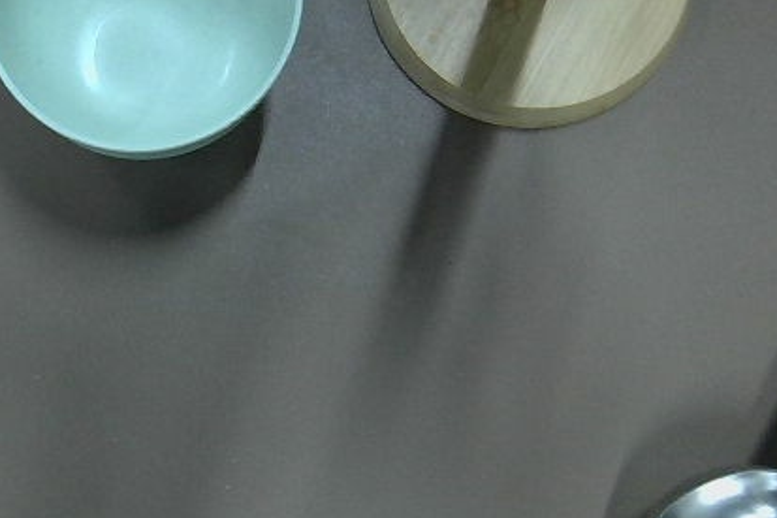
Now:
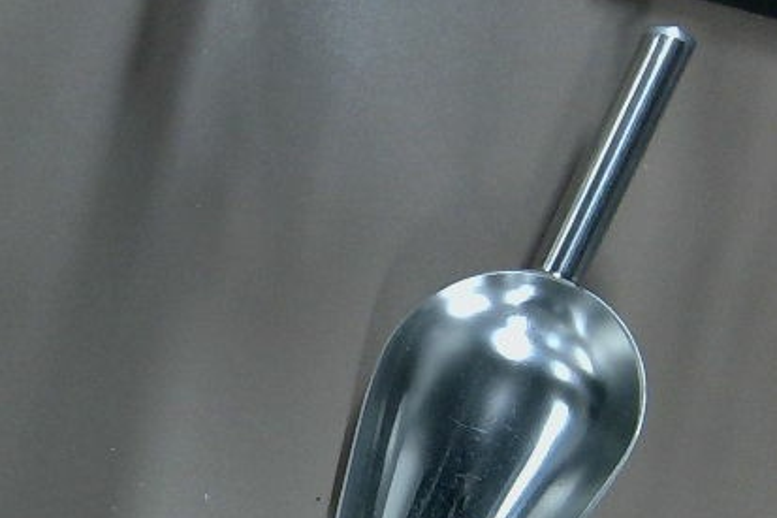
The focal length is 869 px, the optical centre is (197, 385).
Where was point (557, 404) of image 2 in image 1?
out of view
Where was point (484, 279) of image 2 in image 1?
[738, 476]
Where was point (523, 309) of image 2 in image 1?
[769, 501]
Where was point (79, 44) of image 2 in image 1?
[360, 224]
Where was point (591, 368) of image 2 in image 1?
out of view
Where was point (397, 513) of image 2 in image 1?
out of view
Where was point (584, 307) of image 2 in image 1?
out of view
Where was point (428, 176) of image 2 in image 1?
[668, 365]
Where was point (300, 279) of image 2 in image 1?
[548, 449]
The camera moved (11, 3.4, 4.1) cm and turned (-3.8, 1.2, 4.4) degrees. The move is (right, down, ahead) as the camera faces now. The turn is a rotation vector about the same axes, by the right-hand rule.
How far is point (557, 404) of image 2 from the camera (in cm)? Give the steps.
Match in image 1: out of view, so can't triangulate
Estimated depth ~ 32.5 cm
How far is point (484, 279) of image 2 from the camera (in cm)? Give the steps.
Match in image 1: (738, 476)
Lens distortion: small
Corrected for the turn = (738, 476) rotated by (3.8, -1.2, -4.4) degrees = (715, 377)
Parallax in x = 715 - 484 = 231 px
Pixels from centre = 715 - 197 = 518 px
Depth = (focal length * move right - pixels from centre * move ahead) / parallax = (869 * 11 - 518 * 4.1) / 231 = (9559 - 2123.8) / 231 = 7435.2 / 231 = 32.2 cm
